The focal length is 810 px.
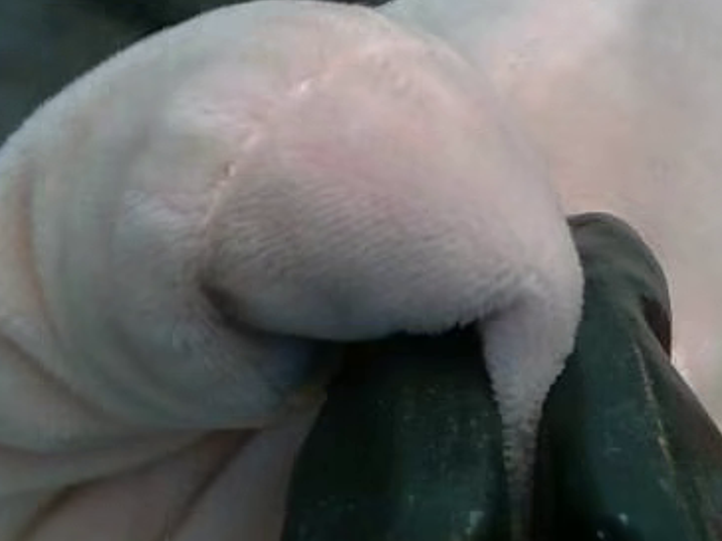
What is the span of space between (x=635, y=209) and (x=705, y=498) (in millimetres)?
57

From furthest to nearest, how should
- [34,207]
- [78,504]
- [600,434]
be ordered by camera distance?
[78,504] → [34,207] → [600,434]

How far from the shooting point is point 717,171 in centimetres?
11.3

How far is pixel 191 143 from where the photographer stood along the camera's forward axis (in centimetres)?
6.2

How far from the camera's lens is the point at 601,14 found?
122mm

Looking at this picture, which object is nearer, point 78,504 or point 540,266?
point 540,266

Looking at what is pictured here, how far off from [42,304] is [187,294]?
2.4 cm

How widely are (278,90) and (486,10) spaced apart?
0.230ft

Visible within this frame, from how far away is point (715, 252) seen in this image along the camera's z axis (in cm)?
10.9

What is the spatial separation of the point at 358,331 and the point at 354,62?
22 millimetres

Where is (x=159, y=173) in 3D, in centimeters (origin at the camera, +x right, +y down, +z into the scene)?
(-1.5, -0.8, 6.3)

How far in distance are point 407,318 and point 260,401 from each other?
0.020m

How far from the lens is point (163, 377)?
74 millimetres

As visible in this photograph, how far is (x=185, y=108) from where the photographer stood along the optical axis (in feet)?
0.209

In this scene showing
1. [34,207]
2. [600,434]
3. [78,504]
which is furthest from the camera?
[78,504]

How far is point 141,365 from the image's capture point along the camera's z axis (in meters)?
0.074

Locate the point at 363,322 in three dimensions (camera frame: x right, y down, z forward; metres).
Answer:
(0.000, 0.004, 0.063)

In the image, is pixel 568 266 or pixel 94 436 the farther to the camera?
pixel 94 436

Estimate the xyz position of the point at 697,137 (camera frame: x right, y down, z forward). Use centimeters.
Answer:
(5.0, -2.0, 11.5)

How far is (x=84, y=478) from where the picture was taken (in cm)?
10.5

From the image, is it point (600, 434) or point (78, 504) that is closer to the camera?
point (600, 434)

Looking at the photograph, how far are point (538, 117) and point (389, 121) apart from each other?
0.171 ft

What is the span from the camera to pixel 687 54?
0.121 m
